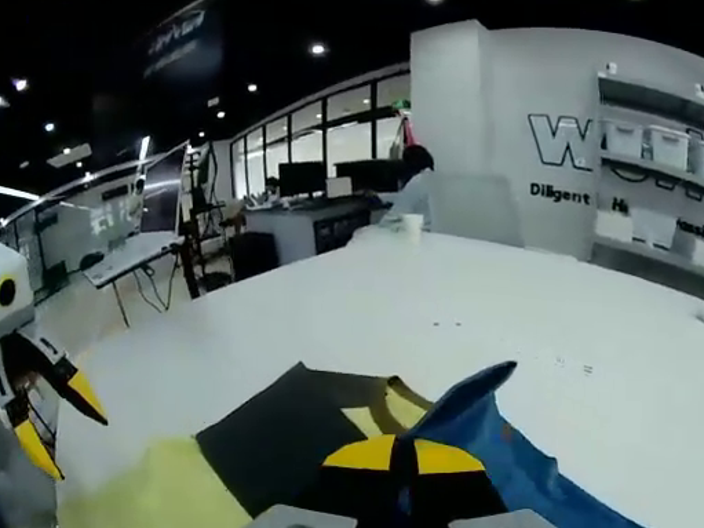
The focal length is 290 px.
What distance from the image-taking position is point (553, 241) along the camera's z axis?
6.696 feet

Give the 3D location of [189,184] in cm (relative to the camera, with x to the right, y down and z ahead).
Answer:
(-185.9, -95.3, 286.7)

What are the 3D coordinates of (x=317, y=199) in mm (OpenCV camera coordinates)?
(-323, -594, 2623)

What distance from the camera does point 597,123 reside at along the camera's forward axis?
1.169 metres

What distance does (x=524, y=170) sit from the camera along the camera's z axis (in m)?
2.097

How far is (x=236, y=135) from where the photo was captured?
19.298 ft

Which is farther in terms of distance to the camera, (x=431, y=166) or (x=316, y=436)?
(x=431, y=166)

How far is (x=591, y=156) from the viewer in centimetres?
164.5

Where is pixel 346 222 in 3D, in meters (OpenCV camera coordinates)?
(-0.050, -0.345, 2.421)

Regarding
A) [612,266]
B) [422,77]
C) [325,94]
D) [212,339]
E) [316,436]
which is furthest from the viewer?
[325,94]

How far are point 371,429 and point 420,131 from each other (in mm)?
2720

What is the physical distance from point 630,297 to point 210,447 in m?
0.799

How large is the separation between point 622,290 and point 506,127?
2.170 metres

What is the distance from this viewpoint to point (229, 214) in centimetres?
462.1

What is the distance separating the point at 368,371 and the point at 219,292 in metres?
0.449

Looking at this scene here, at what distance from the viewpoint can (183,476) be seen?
0.176 m

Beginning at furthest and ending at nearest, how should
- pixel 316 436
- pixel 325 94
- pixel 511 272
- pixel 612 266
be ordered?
pixel 325 94 → pixel 612 266 → pixel 511 272 → pixel 316 436

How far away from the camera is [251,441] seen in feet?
0.707

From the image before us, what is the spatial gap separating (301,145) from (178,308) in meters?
4.821

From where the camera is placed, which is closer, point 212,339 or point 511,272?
point 212,339

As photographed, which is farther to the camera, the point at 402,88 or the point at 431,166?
the point at 402,88

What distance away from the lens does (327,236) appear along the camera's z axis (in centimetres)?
233.4

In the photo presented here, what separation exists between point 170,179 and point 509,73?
267.9cm
